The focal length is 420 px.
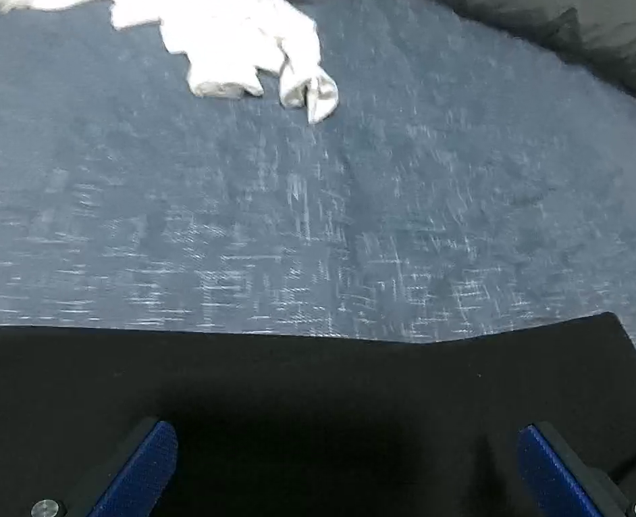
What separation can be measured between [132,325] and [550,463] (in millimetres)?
166

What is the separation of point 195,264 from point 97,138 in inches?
4.50

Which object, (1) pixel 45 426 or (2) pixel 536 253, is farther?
(2) pixel 536 253

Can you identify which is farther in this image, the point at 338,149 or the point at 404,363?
the point at 338,149

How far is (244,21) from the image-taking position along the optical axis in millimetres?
333

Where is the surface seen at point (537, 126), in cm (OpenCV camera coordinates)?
(23.6, -15.1, 39.6)

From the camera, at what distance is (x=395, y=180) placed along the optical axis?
0.273 metres

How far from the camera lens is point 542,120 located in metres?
0.409

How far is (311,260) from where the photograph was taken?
0.215 m

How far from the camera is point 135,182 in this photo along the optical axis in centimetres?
21.5

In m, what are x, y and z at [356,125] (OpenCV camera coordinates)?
(0.027, -0.099, 0.298)

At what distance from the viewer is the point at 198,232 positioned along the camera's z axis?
207mm

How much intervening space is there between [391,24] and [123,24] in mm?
303

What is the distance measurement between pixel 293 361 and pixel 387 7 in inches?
19.80

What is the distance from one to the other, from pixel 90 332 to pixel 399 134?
257mm

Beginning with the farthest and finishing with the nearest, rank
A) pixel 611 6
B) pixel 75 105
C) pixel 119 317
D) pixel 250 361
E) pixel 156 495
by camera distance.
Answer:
pixel 611 6 → pixel 75 105 → pixel 119 317 → pixel 250 361 → pixel 156 495

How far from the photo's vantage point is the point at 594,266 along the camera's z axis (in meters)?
0.283

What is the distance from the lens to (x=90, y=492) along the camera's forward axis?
0.224ft

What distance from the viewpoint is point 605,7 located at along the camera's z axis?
0.504 metres

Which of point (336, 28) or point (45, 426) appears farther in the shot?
point (336, 28)

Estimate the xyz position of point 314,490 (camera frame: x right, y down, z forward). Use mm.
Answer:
(-2, 72, 115)

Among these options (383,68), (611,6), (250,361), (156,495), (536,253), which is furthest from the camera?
(611,6)
